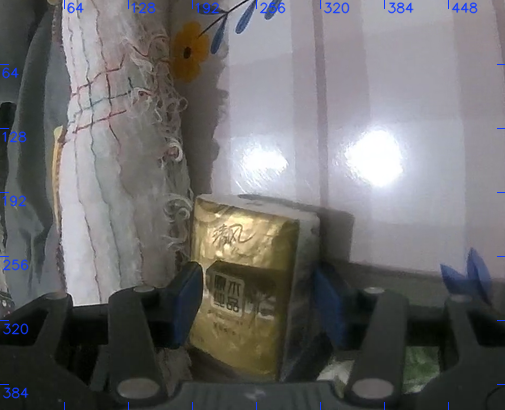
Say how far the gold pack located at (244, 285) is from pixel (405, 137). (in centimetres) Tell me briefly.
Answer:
~7.7cm
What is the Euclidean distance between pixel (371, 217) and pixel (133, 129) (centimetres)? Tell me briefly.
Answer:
Around 11.1cm.
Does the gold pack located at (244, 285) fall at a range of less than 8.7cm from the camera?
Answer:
Nope.
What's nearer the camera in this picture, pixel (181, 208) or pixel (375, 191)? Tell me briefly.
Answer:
Closer: pixel (375, 191)
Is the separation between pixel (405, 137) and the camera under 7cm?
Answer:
Nope.
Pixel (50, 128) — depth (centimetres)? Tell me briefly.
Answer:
Roughly 27.7cm from the viewpoint.
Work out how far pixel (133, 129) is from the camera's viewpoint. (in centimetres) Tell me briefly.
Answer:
Close to 17.5cm.
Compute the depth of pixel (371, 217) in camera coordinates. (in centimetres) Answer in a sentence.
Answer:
The camera is 14.7cm from pixel (371, 217).
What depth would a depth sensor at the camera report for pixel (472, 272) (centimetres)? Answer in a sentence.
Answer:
Pixel (472, 272) sits about 12.0cm away.
